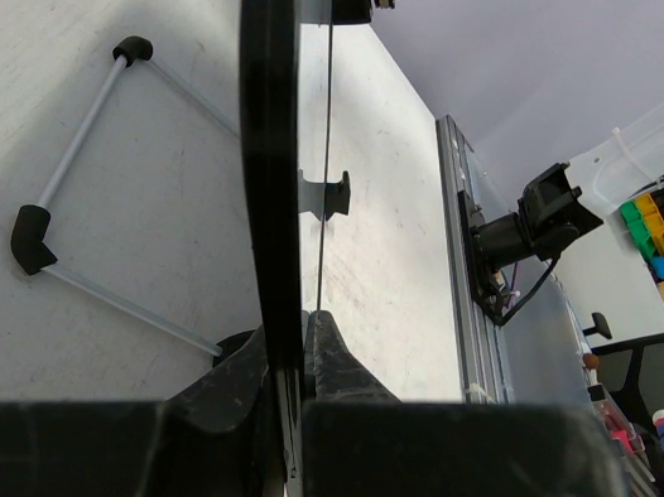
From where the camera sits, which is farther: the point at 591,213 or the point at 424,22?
the point at 424,22

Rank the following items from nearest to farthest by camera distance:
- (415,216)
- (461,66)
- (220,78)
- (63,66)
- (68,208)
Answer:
(68,208)
(63,66)
(220,78)
(415,216)
(461,66)

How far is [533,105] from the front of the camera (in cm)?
83.0

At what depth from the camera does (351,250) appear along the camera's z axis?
1.253ft

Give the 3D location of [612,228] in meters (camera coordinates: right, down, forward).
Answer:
(1.660, -0.114, 2.957)

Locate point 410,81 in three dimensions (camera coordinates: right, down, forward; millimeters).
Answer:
(127, -268, 808)

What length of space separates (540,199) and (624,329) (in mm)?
2509

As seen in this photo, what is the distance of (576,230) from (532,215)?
0.051m

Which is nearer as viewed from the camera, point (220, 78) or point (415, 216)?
point (220, 78)

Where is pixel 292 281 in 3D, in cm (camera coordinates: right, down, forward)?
(-0.6, 0.5, 6.9)

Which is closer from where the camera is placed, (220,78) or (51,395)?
(51,395)

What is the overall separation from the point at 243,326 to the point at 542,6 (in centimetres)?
69.6

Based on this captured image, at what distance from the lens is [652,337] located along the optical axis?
5.965 feet

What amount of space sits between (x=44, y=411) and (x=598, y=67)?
908mm

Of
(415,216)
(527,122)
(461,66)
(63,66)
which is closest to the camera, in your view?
(63,66)

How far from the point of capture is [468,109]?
84.1 centimetres

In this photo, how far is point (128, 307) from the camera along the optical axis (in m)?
0.202

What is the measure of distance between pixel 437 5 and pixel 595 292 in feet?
8.471

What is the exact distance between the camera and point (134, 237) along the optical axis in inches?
8.66

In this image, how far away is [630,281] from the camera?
2.767 m

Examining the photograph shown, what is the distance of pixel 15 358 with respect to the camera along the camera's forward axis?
0.521 feet

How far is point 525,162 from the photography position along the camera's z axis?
91.0 cm

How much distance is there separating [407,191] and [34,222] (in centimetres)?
41.5
